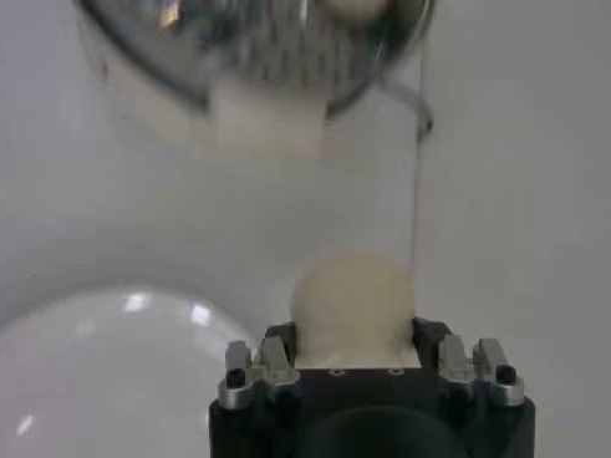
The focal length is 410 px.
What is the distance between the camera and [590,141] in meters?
0.735

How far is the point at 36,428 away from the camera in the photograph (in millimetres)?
380

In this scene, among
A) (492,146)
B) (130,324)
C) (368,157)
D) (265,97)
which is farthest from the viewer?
(492,146)

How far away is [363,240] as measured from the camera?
529mm

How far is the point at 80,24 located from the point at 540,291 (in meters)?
0.721

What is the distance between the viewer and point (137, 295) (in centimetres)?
41.8

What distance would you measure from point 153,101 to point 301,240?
218 mm

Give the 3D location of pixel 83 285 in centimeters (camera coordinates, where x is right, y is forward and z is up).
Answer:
(-21.1, 40.8, -5.5)

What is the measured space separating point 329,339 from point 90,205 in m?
0.312

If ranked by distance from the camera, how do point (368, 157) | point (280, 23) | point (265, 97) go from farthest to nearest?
point (368, 157)
point (280, 23)
point (265, 97)

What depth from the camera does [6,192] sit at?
15.57 inches

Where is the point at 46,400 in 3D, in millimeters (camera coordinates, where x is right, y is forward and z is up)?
(-233, 385, -155)

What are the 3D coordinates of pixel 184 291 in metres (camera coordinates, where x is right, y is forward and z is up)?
(-0.125, 0.439, -0.066)

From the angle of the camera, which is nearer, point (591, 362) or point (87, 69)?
point (87, 69)

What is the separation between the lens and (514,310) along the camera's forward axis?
61.7cm

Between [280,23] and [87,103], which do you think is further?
[87,103]

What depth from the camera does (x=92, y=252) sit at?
0.415 m

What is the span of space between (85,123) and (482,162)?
536mm

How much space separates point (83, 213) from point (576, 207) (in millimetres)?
762

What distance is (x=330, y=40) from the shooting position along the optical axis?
37.5cm

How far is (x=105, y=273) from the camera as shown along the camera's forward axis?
416 millimetres

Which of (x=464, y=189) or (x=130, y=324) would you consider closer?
(x=130, y=324)

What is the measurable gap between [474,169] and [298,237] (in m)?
0.313
